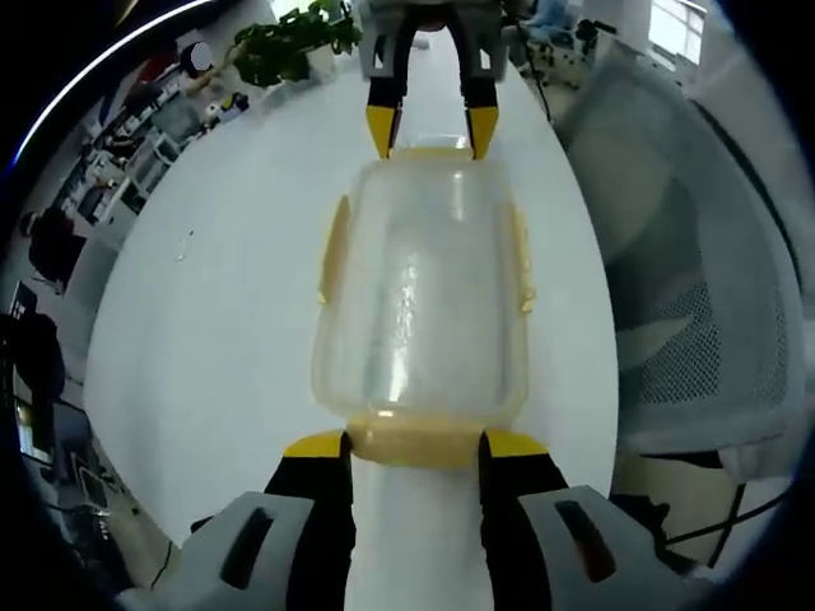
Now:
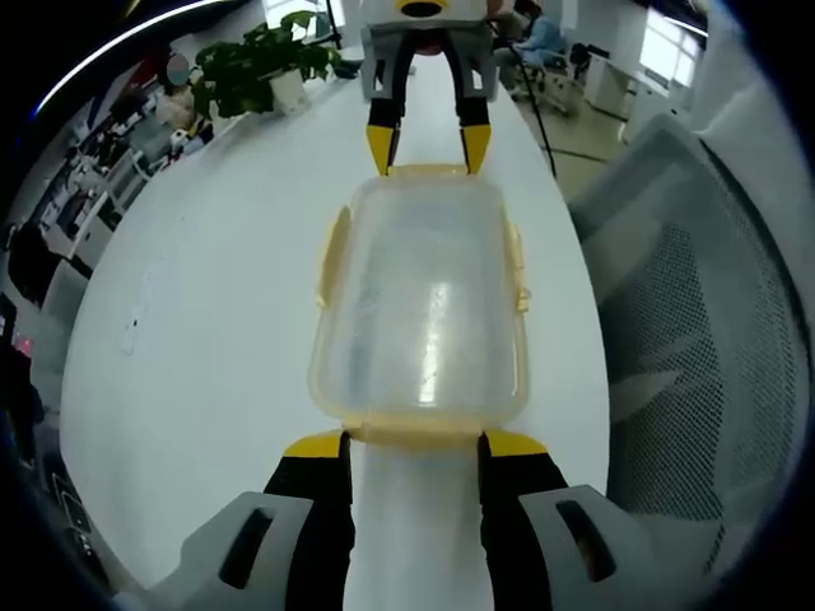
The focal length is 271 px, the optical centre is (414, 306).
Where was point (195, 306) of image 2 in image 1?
[257, 201]
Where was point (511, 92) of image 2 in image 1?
[520, 68]
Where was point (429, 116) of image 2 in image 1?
[443, 77]
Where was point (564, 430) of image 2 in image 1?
[558, 248]
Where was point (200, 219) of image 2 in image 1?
[254, 154]
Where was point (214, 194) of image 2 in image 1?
[264, 137]
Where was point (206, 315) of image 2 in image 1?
[269, 203]
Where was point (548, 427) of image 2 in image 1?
[544, 243]
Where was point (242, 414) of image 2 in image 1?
[299, 254]
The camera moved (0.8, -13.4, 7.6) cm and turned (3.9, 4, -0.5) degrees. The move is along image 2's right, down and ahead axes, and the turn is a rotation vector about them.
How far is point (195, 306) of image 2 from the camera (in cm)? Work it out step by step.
Match in image 1: (257, 201)
Lens distortion: too large to triangulate
Estimated depth ≈ 24.5 cm
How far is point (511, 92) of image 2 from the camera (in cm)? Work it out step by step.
Match in image 1: (520, 68)
Lens distortion: too large to triangulate
Estimated depth ≈ 181.7 cm
